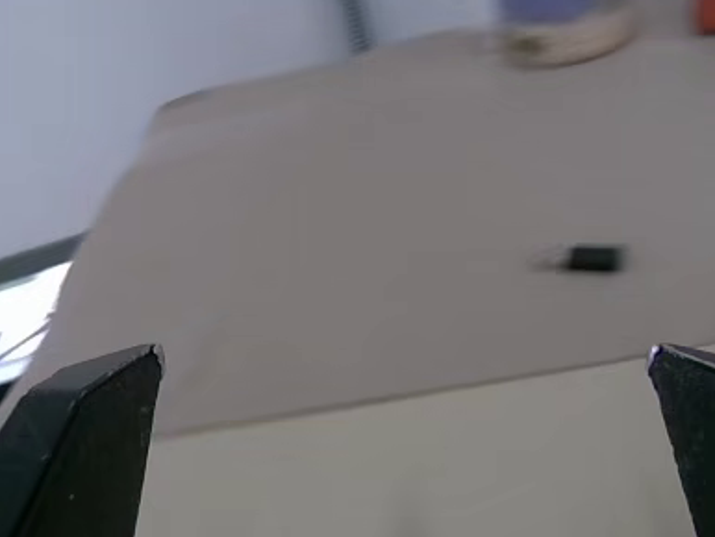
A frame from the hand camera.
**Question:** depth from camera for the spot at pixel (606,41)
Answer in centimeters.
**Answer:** 46.1 centimeters.

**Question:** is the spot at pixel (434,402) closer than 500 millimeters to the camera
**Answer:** Yes.

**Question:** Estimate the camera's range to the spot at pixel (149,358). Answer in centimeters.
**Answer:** 9.7 centimeters.

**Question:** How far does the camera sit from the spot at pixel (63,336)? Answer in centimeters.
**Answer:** 37.3 centimeters.

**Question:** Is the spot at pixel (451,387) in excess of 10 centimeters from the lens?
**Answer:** Yes.

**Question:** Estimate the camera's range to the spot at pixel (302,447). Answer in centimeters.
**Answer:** 26.0 centimeters.

